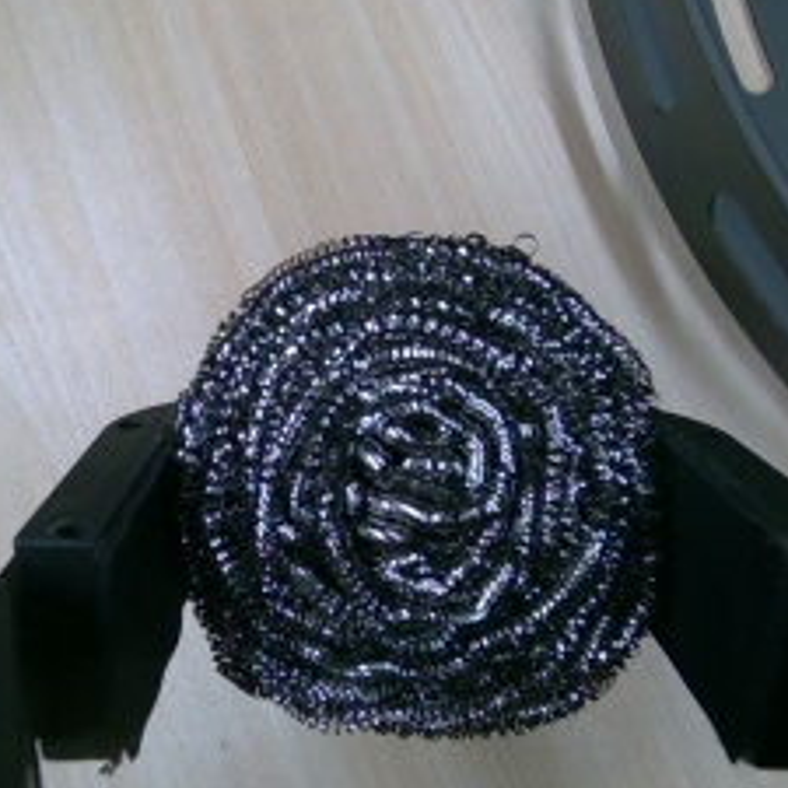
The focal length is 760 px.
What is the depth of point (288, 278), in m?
0.083
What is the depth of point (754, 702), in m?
0.070
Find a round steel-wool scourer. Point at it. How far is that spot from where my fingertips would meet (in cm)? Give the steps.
Where the fingertips would meet: at (391, 443), depth: about 11.2 cm
Round steel-wool scourer: at (418, 411), depth: about 7.7 cm
Forward = object depth - fingertip depth = 7.7 - 11.2 = -3.5 cm
Right of the fingertips: about 0.0 cm
Down from the fingertips: about -0.5 cm
Total distance = sqrt(forward^2 + right^2 + down^2) = sqrt((-3.5)^2 + 0.0^2 + (-0.5)^2) = 3.5 cm
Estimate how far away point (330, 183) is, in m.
0.181
